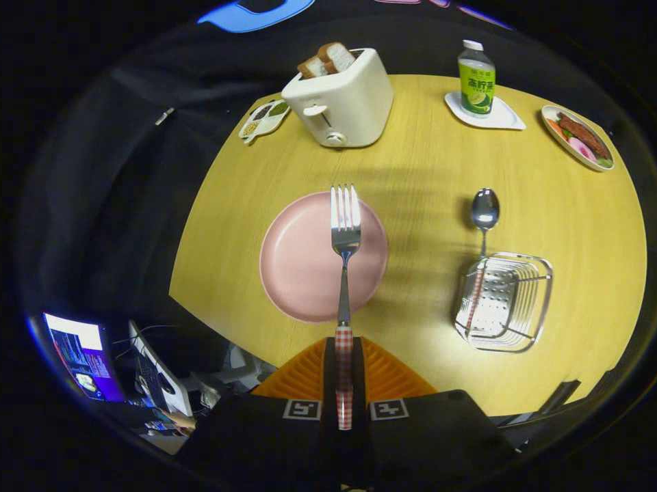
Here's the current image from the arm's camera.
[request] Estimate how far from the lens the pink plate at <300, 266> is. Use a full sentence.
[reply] The distance between the camera and the pink plate at <300, 266> comes out to 13.8 inches.
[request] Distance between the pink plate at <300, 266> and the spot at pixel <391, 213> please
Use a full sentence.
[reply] The distance separating the pink plate at <300, 266> and the spot at pixel <391, 213> is roughly 6.5 inches.
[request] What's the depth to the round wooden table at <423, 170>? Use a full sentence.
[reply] From the viewpoint of this photo, the round wooden table at <423, 170> is 12.1 inches away.
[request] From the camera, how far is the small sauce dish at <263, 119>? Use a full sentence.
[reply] The distance between the camera and the small sauce dish at <263, 119> comes out to 21.2 inches.
